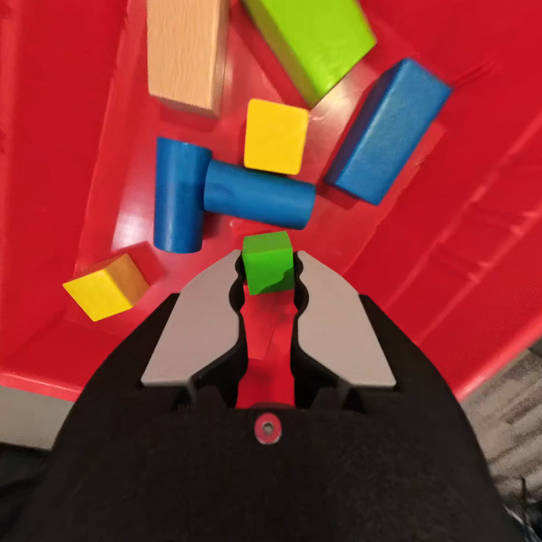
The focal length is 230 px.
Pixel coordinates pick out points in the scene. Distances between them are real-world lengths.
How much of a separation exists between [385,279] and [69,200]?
0.639ft

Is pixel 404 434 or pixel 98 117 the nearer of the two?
pixel 404 434

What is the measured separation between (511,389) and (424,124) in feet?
6.479

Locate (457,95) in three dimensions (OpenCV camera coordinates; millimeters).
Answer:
(107, -101, 131)

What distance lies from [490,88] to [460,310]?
0.380 ft

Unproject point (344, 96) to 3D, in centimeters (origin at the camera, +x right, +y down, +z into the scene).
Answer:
(4.3, -10.2, 13.3)

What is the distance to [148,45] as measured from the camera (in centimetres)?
9.7

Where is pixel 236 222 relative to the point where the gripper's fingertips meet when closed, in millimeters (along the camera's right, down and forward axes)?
(-24, -24, 16)

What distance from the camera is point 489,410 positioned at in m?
1.420

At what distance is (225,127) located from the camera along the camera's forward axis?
0.136 metres

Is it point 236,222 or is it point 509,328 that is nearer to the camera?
point 509,328

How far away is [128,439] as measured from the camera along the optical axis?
0.047 meters

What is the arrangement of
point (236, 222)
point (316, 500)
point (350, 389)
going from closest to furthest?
point (316, 500) < point (350, 389) < point (236, 222)

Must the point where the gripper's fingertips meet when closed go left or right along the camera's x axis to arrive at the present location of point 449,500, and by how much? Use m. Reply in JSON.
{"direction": "right", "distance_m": 0.032}

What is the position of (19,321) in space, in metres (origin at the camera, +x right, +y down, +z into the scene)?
(-0.152, 0.031, 0.138)

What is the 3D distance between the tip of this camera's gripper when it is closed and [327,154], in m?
0.075

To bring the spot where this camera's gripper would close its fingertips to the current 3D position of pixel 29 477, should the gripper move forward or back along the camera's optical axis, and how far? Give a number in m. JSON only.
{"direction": "forward", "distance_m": 0.185}

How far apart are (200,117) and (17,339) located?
6.99 inches

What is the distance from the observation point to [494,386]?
1325mm

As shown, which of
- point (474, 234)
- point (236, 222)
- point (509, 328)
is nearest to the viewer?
point (509, 328)

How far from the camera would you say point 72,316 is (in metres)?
0.179

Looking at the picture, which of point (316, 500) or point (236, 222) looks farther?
point (236, 222)

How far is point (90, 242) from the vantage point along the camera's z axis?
15.7cm

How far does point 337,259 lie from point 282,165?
0.281 ft

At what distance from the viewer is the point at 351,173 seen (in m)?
0.122

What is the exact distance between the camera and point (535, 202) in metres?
0.090

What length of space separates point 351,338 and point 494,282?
7.1 cm
